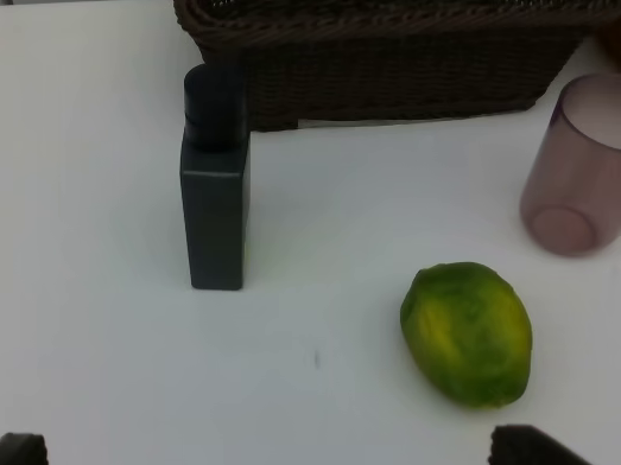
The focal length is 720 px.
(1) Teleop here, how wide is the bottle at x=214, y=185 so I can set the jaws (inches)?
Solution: 1.4 inches
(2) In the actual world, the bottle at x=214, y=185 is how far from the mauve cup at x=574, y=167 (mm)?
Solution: 211 millimetres
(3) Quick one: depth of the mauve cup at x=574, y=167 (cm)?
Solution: 41.7 centimetres
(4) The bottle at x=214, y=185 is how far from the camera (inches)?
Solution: 14.5 inches
